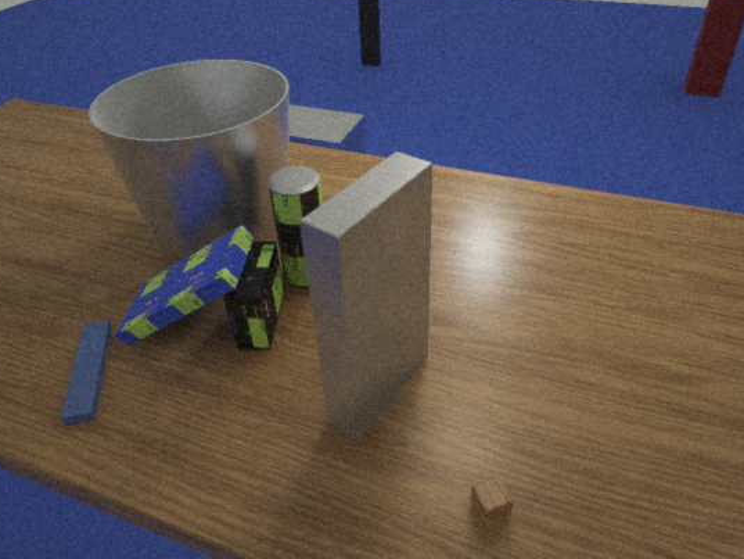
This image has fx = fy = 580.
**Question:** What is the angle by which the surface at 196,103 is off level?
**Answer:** 82 degrees

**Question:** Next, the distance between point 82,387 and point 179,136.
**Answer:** 13.4 inches

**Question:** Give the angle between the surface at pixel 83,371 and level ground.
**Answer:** 0 degrees

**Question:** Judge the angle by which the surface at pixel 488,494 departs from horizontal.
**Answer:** 1 degree

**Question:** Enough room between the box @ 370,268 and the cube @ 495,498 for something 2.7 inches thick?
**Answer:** yes

